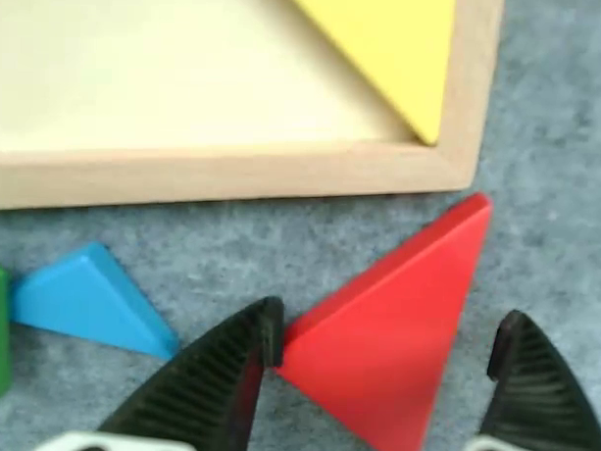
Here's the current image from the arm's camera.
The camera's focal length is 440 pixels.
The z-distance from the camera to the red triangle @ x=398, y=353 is 114 mm.
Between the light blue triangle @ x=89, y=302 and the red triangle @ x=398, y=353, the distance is 76 mm.
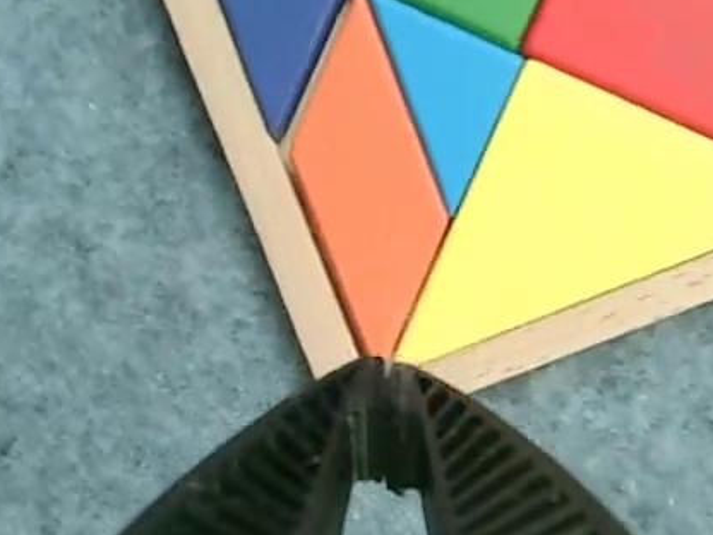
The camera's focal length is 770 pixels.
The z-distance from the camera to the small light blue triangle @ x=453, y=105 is 150 mm.
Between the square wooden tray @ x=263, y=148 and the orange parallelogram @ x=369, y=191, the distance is 23 mm.
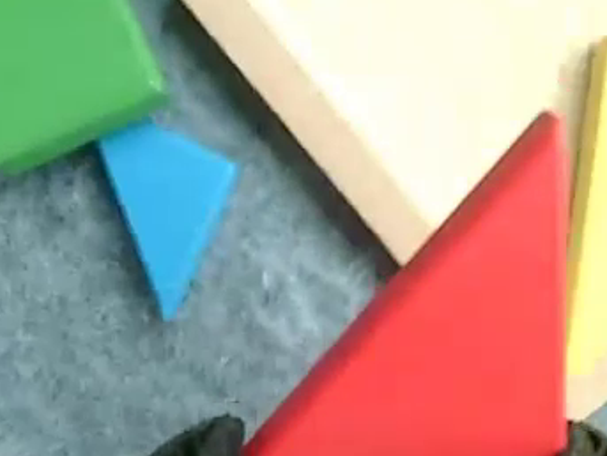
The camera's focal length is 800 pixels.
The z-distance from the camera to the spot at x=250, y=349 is 169 mm.
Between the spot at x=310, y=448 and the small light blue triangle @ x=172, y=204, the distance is 65 mm.
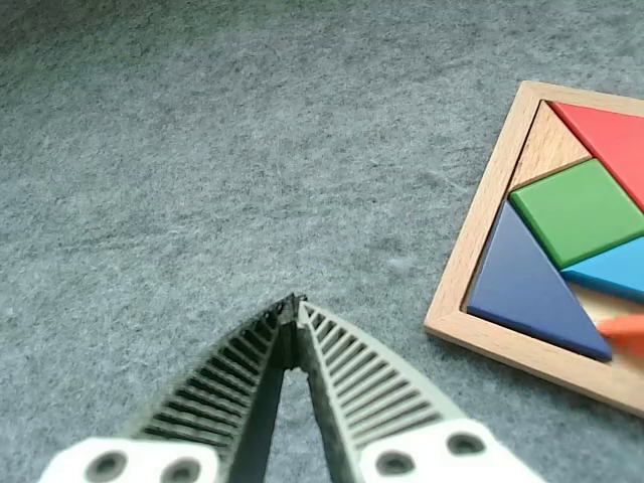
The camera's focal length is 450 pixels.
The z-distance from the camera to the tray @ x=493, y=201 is 178 mm.
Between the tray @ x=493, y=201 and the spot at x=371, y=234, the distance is 50 mm.
